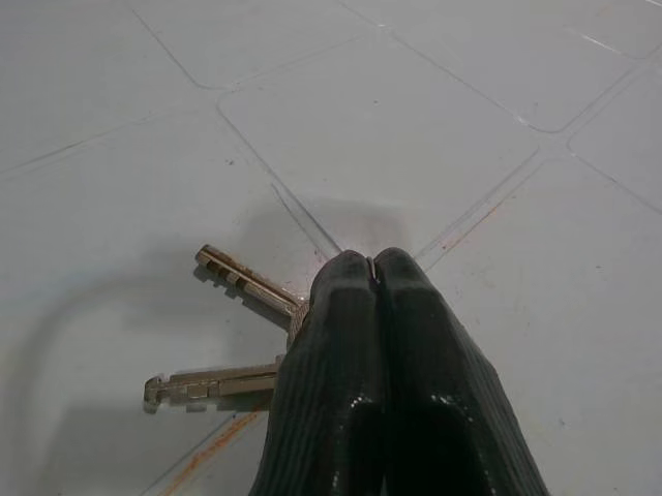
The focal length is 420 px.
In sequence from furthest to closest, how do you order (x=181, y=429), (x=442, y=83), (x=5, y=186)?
(x=442, y=83)
(x=5, y=186)
(x=181, y=429)

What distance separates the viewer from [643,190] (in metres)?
0.154

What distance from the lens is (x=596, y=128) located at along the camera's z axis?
177 mm

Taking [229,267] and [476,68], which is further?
[476,68]

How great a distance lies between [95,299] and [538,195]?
5.64 inches

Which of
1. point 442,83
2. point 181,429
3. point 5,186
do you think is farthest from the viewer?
point 442,83

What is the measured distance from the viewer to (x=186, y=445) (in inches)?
3.55

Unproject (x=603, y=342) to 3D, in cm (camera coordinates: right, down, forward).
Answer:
(7.4, 2.7, 11.3)

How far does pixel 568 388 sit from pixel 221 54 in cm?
18.0

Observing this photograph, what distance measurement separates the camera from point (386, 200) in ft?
0.455

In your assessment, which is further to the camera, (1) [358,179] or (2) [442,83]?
(2) [442,83]

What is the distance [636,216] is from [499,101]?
0.239 feet

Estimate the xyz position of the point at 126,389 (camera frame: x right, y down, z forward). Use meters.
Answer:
(-0.047, 0.034, 0.096)

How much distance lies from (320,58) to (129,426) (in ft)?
0.542

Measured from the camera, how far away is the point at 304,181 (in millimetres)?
140

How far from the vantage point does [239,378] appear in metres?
0.096

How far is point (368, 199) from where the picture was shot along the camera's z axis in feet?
0.453

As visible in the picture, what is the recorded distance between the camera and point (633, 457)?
0.312ft

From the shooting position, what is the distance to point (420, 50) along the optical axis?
0.207 metres

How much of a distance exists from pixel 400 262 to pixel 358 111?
0.098 metres

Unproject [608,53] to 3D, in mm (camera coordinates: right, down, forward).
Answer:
(151, -103, 226)

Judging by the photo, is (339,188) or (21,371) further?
(339,188)

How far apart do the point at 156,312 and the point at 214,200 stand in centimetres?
4.0
